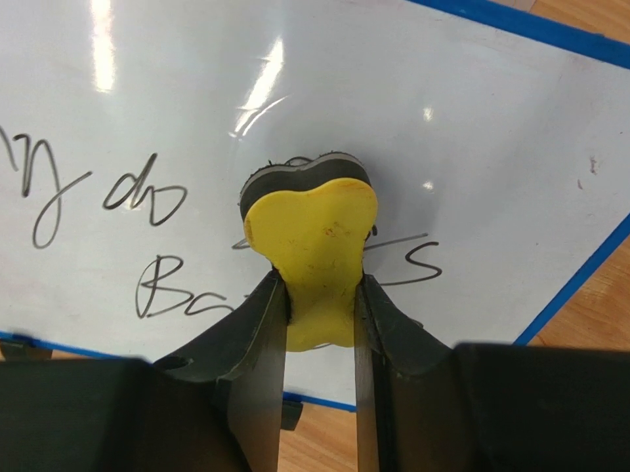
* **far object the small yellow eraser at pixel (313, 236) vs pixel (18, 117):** pixel (18, 117)
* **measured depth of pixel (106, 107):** 161 millimetres
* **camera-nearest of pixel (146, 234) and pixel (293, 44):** pixel (293, 44)
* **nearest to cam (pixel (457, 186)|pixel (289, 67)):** pixel (289, 67)
